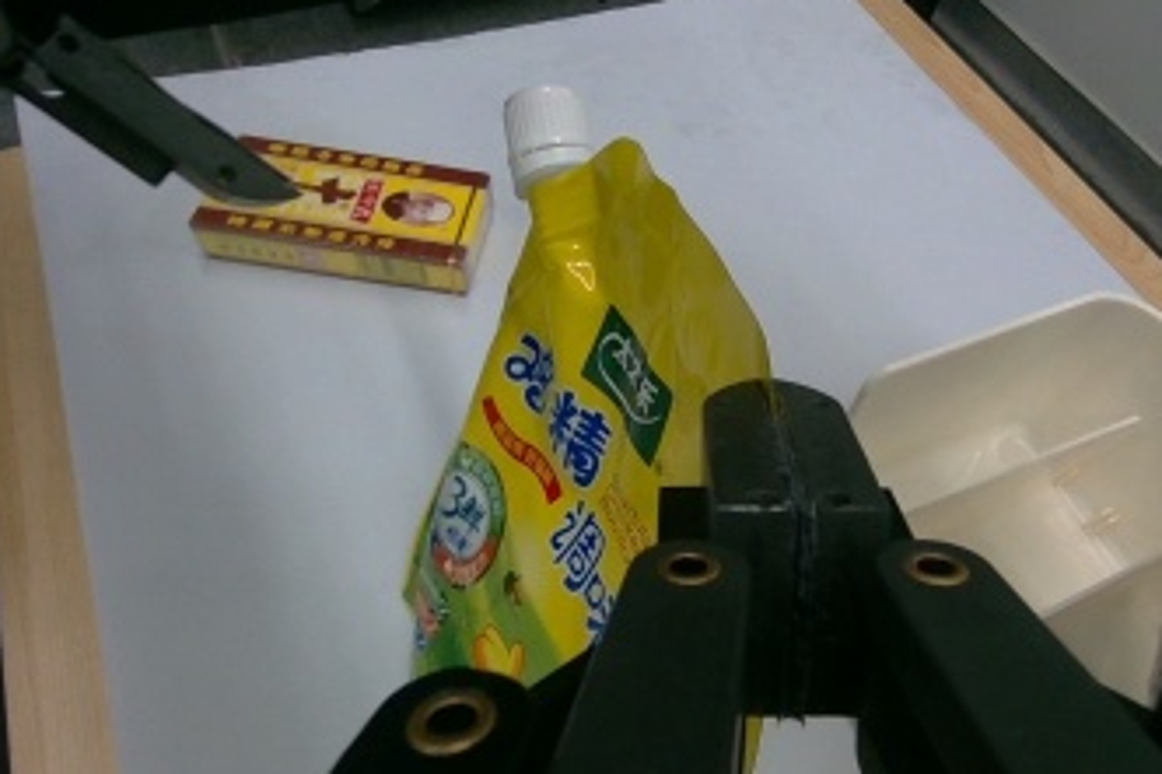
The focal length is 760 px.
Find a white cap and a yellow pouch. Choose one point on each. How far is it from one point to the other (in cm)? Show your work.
White cap: at (547, 138), depth ≈ 16.9 cm
Yellow pouch: at (631, 334), depth ≈ 16.1 cm
Offset across the image ≈ 4.9 cm
Depth offset = 16.9 - 16.1 = 0.8 cm
Distance = √(offset across the image² + depth offset²) = √(4.9² + 0.8²) = 5.0 cm
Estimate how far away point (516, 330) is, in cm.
19.1
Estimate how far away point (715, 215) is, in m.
0.406
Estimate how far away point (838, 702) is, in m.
0.083
